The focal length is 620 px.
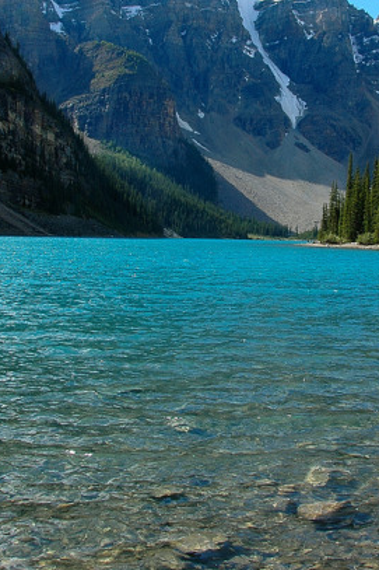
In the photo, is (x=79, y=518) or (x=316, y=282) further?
(x=316, y=282)

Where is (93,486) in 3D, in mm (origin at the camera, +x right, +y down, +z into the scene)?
(-1112, 2351, 7940)

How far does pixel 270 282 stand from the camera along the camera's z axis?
41.3 meters

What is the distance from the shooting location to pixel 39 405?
37.9 feet

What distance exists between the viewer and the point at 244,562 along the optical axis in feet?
20.0

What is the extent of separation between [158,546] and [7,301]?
21504mm

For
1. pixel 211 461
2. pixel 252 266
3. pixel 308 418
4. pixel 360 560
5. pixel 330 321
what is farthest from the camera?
pixel 252 266

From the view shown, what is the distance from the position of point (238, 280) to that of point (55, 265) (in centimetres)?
1733

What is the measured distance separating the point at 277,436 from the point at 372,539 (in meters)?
3.29

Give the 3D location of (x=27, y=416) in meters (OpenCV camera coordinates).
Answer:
(-2.59, 2.09, 10.83)

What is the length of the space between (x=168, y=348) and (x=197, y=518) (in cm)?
989

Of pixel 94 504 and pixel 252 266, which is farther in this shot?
pixel 252 266

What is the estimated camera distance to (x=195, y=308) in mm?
25502

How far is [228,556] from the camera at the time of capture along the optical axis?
20.4 ft

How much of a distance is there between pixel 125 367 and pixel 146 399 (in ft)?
9.60

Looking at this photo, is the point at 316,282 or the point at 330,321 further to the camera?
the point at 316,282

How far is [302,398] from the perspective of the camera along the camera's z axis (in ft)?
38.7

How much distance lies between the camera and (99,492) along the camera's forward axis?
7760mm

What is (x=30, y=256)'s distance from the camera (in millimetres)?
61372

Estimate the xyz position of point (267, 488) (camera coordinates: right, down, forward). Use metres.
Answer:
(0.96, 2.41, 7.83)

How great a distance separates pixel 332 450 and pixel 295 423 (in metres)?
1.23

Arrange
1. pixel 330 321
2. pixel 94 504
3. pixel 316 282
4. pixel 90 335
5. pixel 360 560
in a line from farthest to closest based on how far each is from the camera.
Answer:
pixel 316 282
pixel 330 321
pixel 90 335
pixel 94 504
pixel 360 560

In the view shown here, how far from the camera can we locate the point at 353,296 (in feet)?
105
